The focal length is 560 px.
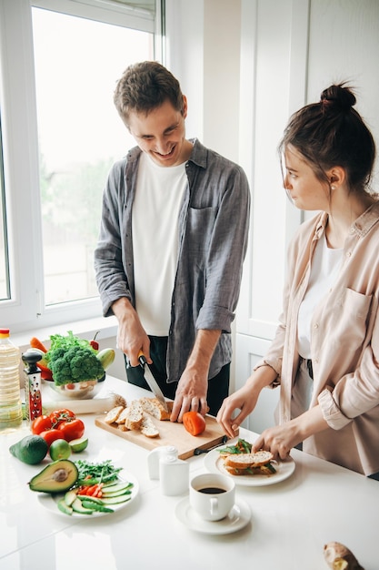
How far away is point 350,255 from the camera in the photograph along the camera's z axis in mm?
1426

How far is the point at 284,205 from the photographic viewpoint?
8.41ft

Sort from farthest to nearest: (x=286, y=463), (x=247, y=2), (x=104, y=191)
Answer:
(x=247, y=2) → (x=104, y=191) → (x=286, y=463)

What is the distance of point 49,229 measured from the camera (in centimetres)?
262

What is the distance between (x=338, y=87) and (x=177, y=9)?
1.77 m

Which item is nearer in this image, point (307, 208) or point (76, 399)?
point (307, 208)

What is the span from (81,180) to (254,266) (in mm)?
943

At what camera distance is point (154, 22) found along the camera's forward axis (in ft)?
9.41

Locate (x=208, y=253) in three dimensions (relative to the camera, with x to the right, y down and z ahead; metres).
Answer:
(0.06, -0.10, 1.86)

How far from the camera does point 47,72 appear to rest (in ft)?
8.18

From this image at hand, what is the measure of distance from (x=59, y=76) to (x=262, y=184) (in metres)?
1.05

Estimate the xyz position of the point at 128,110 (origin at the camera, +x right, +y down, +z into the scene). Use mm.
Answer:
(-187, -535, 1724)

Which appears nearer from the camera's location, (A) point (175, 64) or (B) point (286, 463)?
(B) point (286, 463)

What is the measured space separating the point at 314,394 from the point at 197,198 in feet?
2.58

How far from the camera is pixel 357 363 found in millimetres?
1424

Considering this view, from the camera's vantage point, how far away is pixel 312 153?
4.63 ft

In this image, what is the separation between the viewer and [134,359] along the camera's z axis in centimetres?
180

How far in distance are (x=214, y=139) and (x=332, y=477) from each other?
200cm

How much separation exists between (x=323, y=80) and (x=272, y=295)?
98 cm

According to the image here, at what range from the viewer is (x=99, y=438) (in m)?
1.58

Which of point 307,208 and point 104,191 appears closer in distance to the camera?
point 307,208

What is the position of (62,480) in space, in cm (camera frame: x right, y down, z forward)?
(-28, 43, 125)

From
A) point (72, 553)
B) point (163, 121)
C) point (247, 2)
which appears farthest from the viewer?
point (247, 2)
